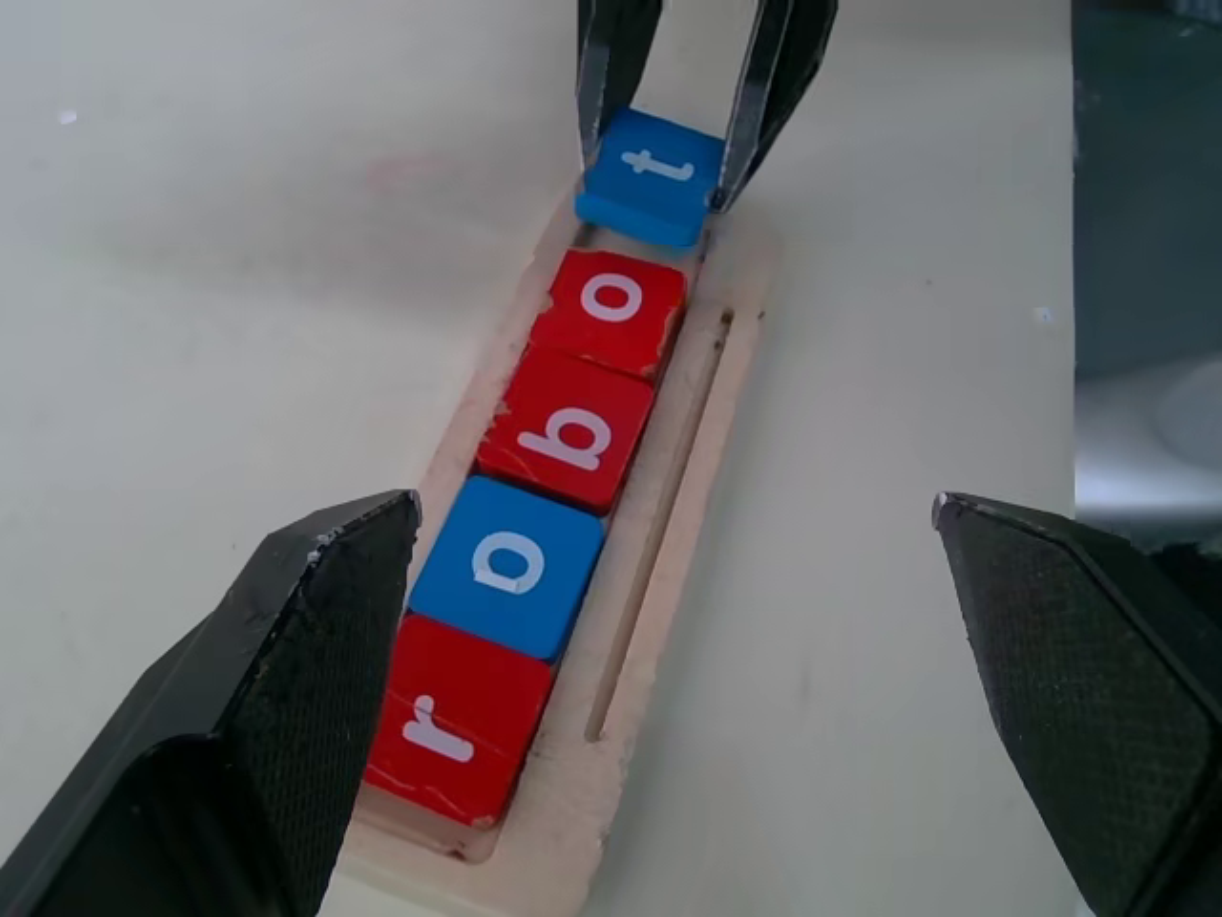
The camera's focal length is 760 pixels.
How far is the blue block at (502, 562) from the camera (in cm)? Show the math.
True size ≈ 3.1 cm
Edges: (437, 538), (584, 594)
Size in pixels = √((584 − 437)² + (594 − 538)²) = 157 px
Depth = focal length × true size / size in pixels = 760 × 3.1 / 157 = 15.0 cm
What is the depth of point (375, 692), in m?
0.086
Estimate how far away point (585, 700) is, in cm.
14.2
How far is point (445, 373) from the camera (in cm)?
17.8
